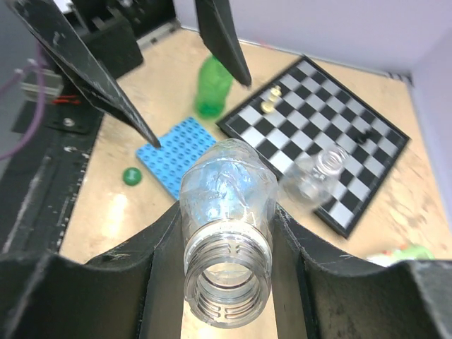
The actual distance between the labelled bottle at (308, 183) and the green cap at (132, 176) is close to 0.278 meters.
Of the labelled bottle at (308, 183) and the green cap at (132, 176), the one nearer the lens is the labelled bottle.
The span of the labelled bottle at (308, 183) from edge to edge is 0.059 meters.
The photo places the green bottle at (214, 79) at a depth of 0.456 meters.
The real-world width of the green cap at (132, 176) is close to 0.029 meters.
